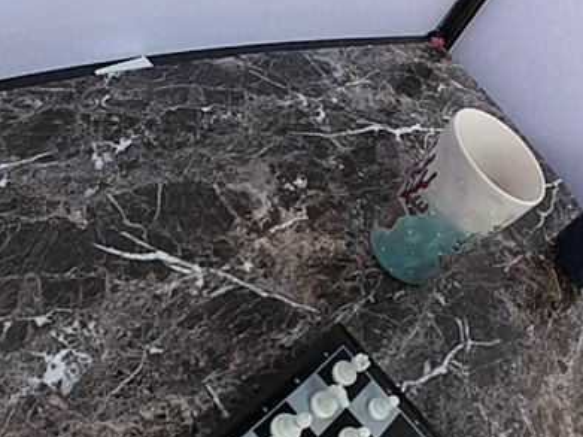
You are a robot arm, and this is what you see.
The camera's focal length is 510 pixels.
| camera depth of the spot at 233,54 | 532 millimeters. |
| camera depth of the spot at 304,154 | 483 millimeters. |
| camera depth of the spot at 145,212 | 371 millimeters. |
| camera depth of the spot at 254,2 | 528 millimeters. |
